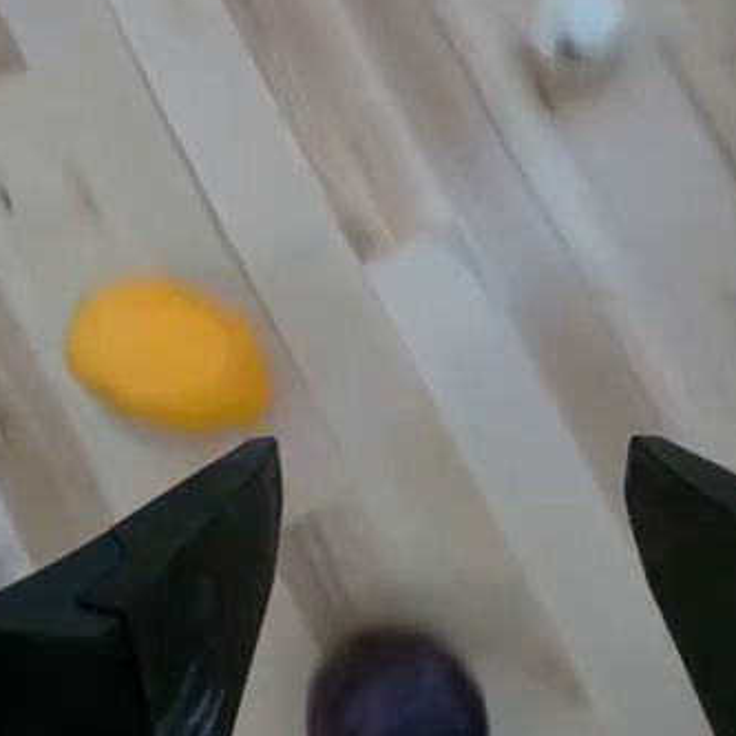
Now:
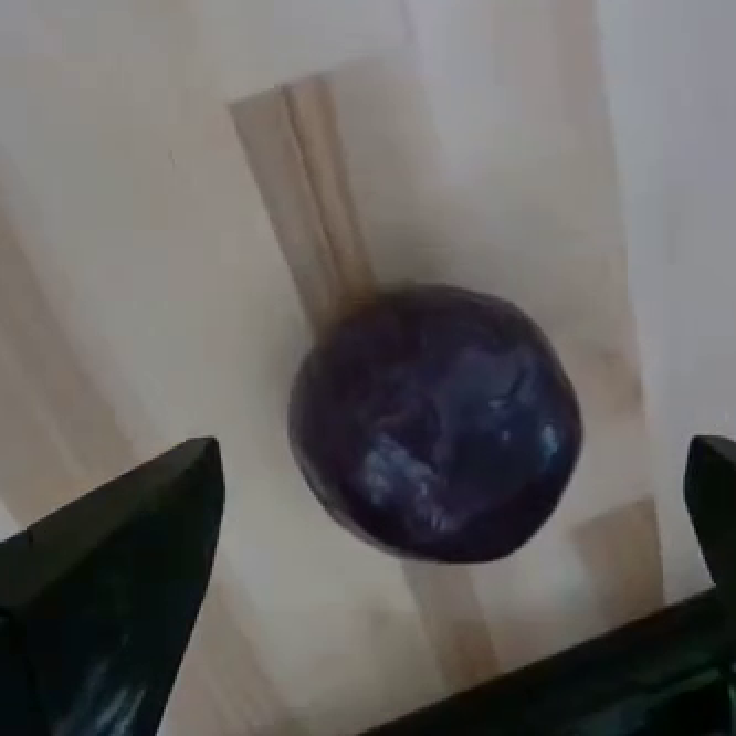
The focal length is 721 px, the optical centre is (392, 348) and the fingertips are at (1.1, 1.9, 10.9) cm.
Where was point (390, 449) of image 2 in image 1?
[359, 716]
